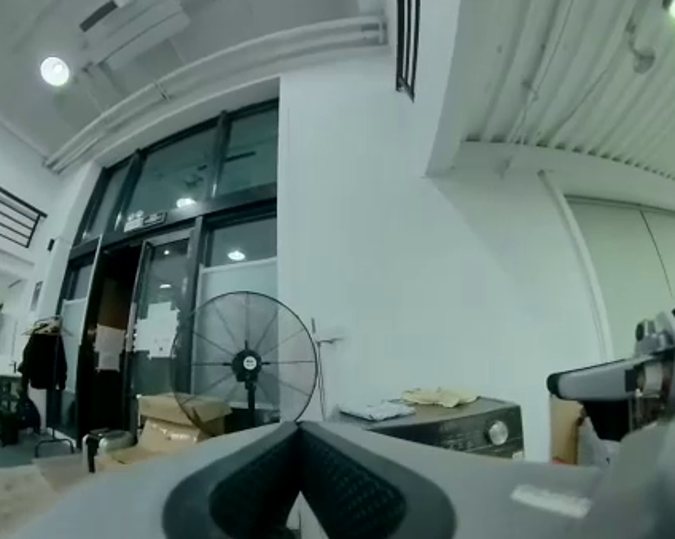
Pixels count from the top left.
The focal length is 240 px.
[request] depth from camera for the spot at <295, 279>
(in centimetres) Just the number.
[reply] 157.8
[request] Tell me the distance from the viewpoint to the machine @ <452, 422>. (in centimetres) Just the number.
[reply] 55.9
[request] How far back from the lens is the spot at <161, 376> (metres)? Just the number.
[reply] 1.609
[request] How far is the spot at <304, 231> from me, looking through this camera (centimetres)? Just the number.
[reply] 172.4
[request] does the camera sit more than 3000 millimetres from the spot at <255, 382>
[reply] No.
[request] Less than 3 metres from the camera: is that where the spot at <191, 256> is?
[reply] Yes.
